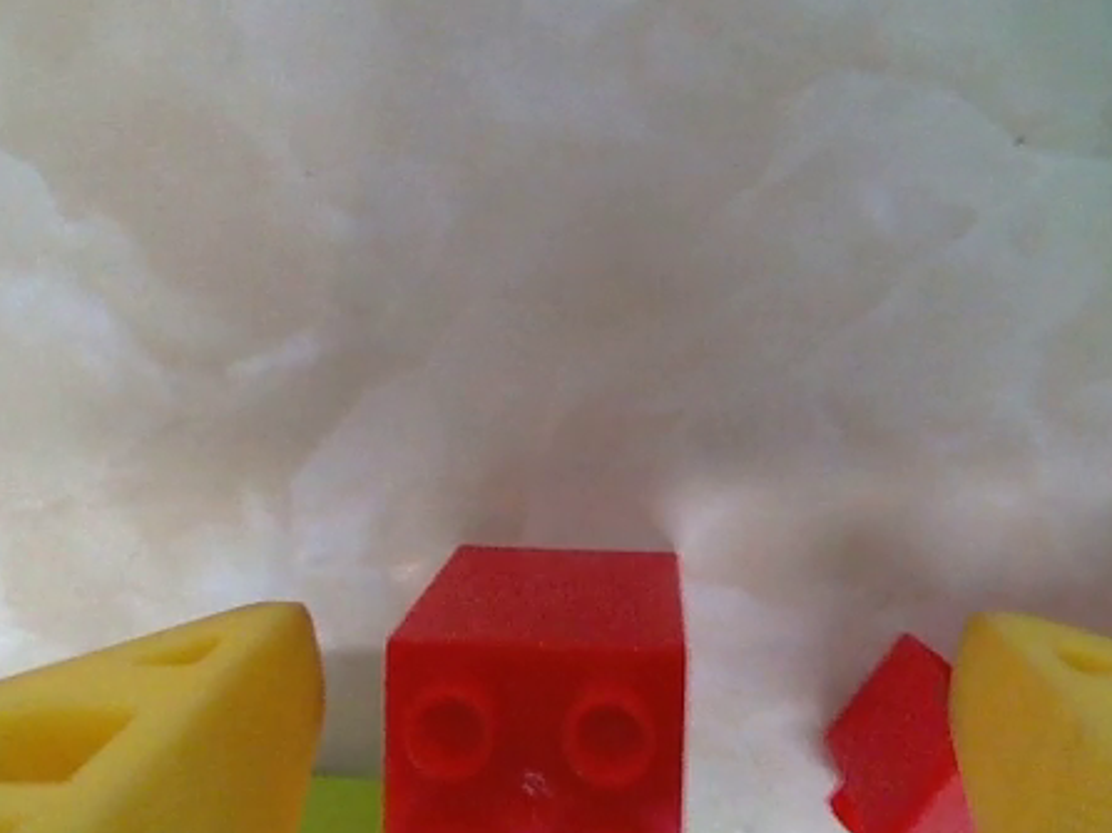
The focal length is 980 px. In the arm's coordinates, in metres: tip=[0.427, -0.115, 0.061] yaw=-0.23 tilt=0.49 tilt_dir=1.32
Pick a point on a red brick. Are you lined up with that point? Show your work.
Red brick: pixel (538, 704)
Spot straight below the gripper: (635, 636)
Gap right in the picture ≈ -0.010 m
Gap up in the picture ≈ -0.007 m
Picture right, in the arm's axes = (cos(yaw), sin(yaw)) = (cos(-0.23), sin(-0.23)) = (0.974, -0.228)
Picture up, in the arm's axes = (-sin(yaw), cos(yaw)) = (0.228, 0.974)
Move = gap right · picture right + gap up · picture up = -0.010 · (0.974, -0.228) + (-0.007) · (0.228, 0.974) = (-0.011, -0.005) m
New position = tip + move = (0.427, -0.115) + (-0.011, -0.005) = (0.416, -0.120) m
Distance to move = √((-0.011)² + (-0.005)²) = 0.012 m
Lined up (within 0.02 m)? 0.012 < 0.02, so yes
